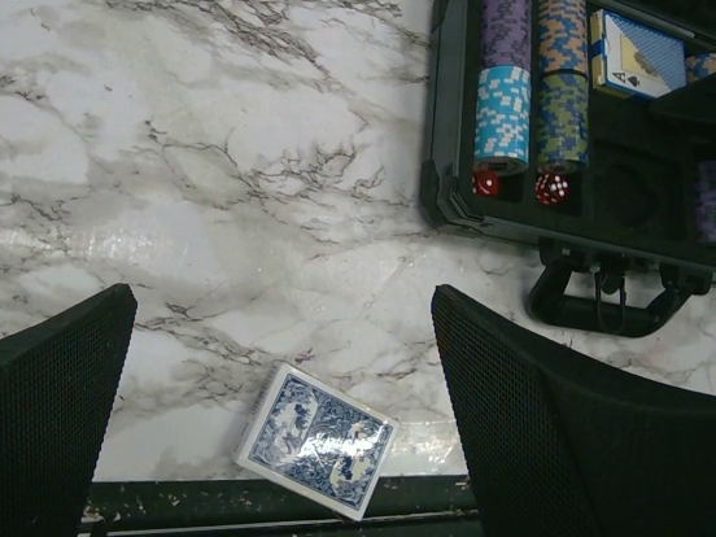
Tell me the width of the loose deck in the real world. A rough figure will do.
63 mm

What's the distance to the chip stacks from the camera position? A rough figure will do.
348 mm

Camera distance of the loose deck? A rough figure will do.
313 mm

